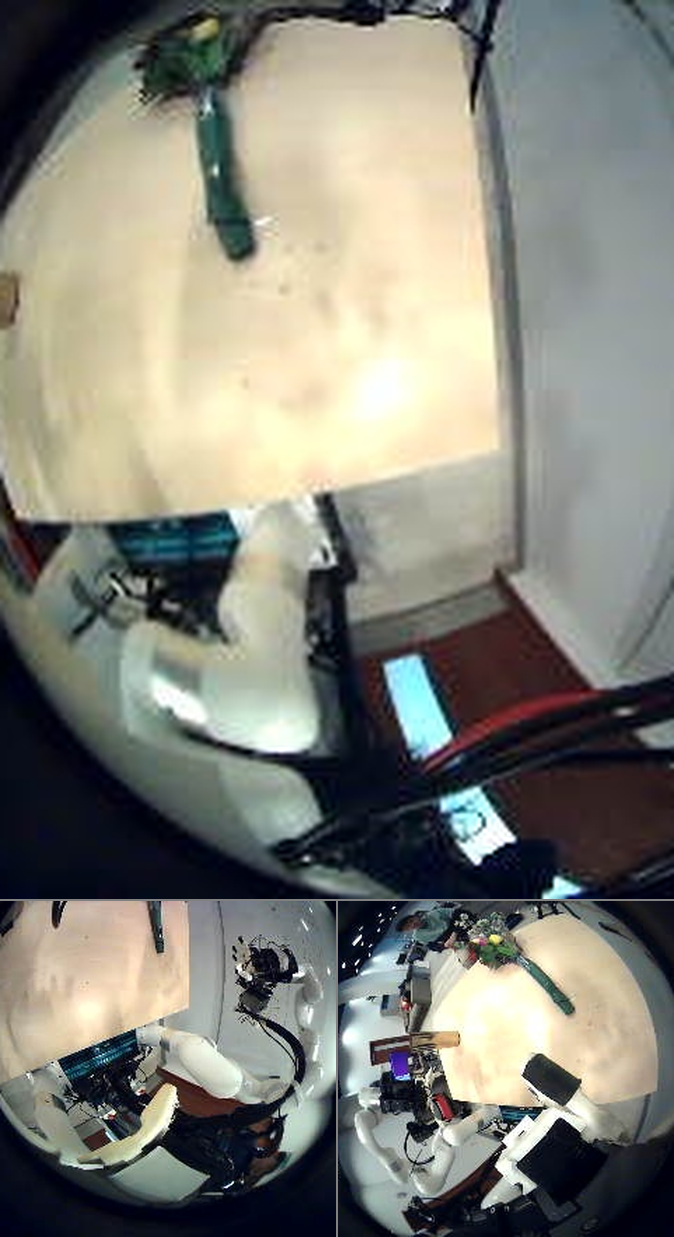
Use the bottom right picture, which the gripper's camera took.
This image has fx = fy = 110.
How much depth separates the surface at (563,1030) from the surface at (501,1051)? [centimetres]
15.2 cm behind.
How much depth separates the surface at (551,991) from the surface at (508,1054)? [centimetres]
18.0 cm behind.
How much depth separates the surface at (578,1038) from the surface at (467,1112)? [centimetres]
191.7 cm behind.
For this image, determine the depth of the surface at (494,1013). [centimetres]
42.5 cm.
